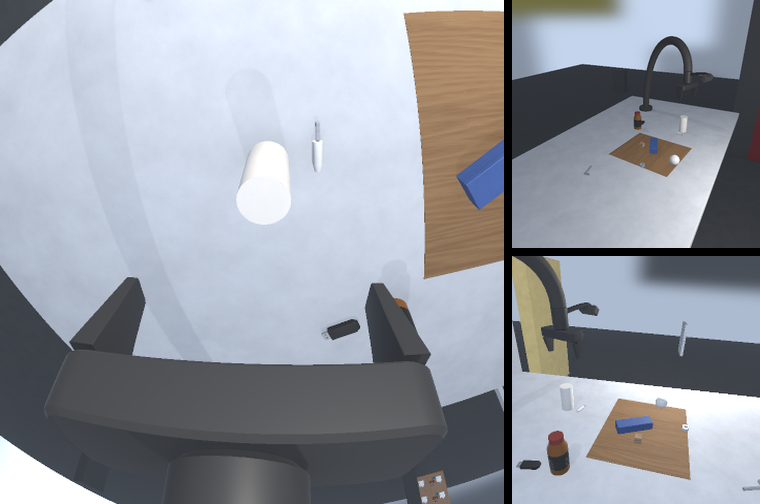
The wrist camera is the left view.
**The cylinder located at x=264, y=184 from the plug located at x=317, y=149, distance?**
8.6 centimeters.

**closest to cam between the plug located at x=317, y=149 and the cylinder located at x=264, y=184?**
The cylinder.

**Depth to point x=111, y=227, please.**
36.1 centimeters.

**From this vantage point, how far off is point x=332, y=63?**
25.0 centimeters.

**From where this photo was taken, how far away is point x=286, y=141?**
29.5 centimeters.

**What's the distance to point x=9, y=49 from the camera position?**
24.5 centimeters.

**Camera distance of point x=489, y=218?**
31.6 centimeters.

